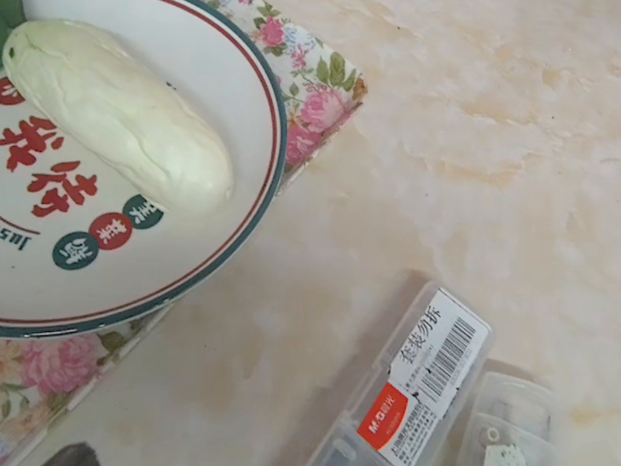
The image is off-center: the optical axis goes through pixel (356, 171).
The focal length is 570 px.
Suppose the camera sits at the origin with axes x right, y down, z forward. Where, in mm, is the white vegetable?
(-129, -37, 253)

